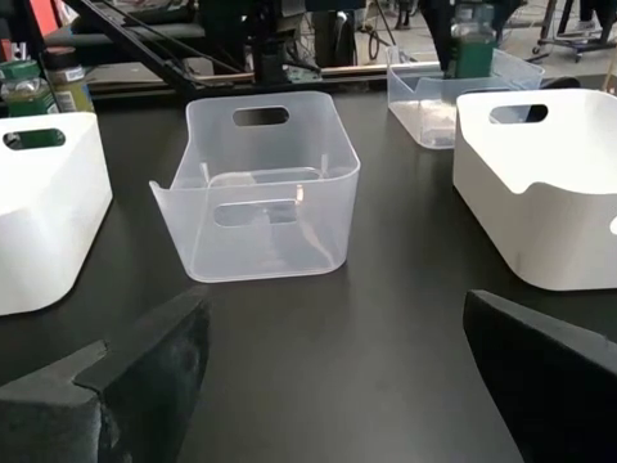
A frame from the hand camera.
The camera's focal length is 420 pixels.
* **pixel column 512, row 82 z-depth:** 455 mm
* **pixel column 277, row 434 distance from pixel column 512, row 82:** 430 mm
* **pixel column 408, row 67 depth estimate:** 623 mm
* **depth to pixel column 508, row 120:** 419 mm
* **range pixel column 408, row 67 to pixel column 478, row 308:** 595 mm
